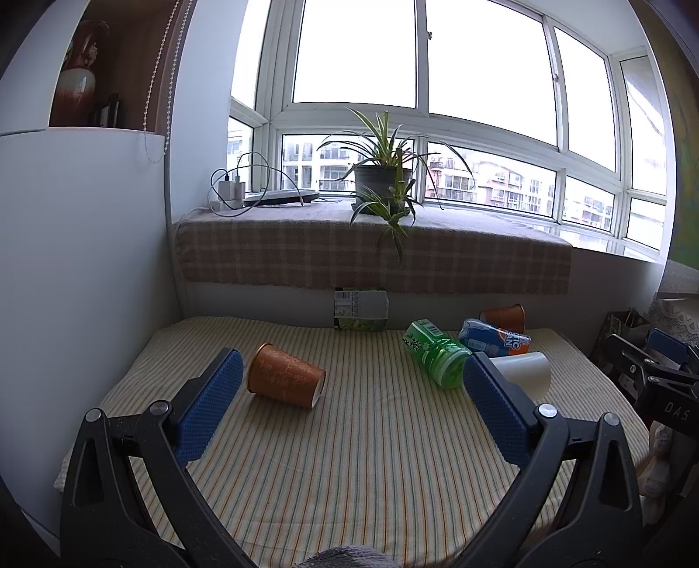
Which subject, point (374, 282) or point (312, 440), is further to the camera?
point (374, 282)

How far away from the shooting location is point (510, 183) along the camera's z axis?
4.047ft

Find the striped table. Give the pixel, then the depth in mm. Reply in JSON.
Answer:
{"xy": [371, 459], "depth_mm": 241}

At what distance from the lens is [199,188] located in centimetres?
59.3

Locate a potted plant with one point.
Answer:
(385, 183)

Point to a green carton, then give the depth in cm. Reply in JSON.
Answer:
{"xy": [361, 308], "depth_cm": 47.0}

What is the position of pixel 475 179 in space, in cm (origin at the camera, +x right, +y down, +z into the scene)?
(65.6, -50.6, 123.1)

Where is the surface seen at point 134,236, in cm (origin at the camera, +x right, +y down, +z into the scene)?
(-40.5, -7.6, 38.2)

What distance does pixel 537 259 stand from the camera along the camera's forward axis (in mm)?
508

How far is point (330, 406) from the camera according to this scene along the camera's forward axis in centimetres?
31.5

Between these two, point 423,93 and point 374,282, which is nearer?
point 374,282

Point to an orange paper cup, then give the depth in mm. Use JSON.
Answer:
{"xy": [286, 381], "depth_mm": 291}

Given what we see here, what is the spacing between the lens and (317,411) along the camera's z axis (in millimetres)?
307

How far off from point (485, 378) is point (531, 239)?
1.831 feet

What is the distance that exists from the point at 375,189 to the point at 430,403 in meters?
0.472

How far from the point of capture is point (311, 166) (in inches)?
47.78

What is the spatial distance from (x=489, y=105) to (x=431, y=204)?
68.3 centimetres

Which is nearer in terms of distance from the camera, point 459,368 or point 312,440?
point 312,440

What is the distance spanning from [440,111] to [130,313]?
144.0cm

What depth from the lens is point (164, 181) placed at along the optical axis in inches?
17.87

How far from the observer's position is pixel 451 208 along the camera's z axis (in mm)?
1201
